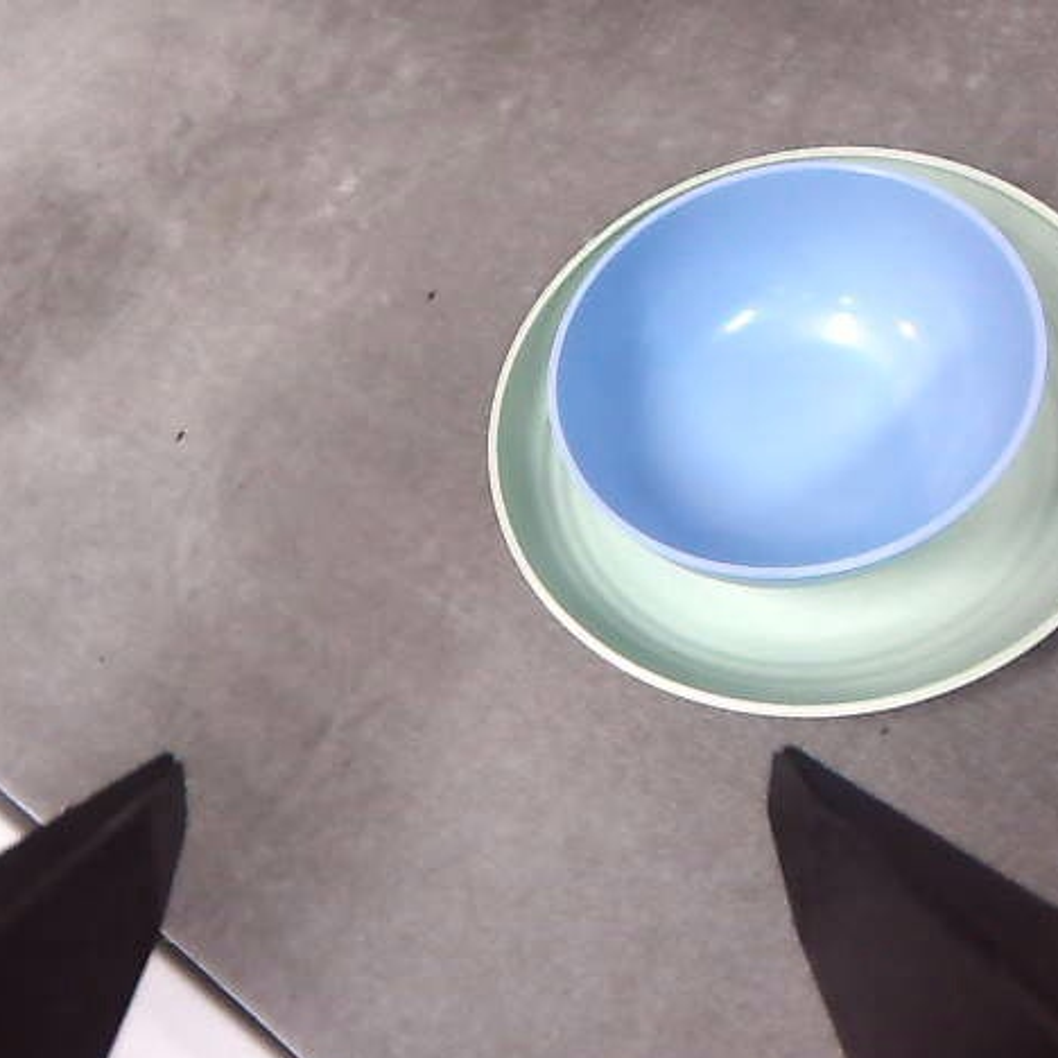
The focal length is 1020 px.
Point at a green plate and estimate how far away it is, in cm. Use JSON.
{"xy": [894, 634], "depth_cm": 30.9}
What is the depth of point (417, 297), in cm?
42.5
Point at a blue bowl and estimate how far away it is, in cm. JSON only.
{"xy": [799, 371], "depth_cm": 35.6}
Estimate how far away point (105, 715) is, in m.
0.394
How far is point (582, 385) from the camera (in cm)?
34.1
